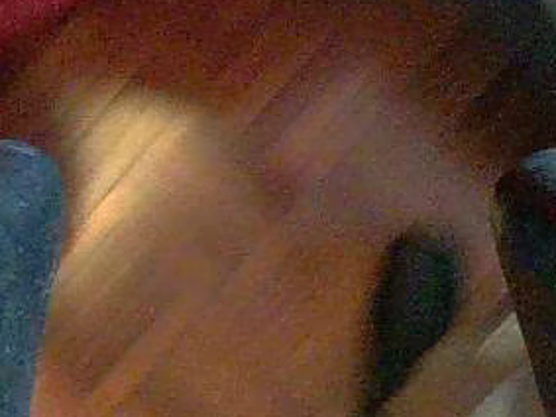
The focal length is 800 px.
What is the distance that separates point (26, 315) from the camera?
0.078 metres

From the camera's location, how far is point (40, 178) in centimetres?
9.1

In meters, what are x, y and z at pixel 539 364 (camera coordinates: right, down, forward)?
(0.030, 0.018, 0.096)

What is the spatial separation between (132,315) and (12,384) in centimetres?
56.3

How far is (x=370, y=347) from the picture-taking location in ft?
2.083

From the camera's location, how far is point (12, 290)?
73 millimetres

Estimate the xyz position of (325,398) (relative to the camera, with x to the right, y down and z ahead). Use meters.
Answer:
(0.035, 0.147, 0.634)

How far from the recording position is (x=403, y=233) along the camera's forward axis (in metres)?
0.636

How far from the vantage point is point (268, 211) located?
63.1 cm

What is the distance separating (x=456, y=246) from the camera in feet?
2.098

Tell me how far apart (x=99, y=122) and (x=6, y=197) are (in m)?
0.559

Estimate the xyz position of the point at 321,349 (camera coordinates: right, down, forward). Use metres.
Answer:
(0.032, 0.109, 0.634)

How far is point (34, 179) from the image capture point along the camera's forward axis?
8.8 centimetres

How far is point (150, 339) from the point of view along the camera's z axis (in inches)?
24.65
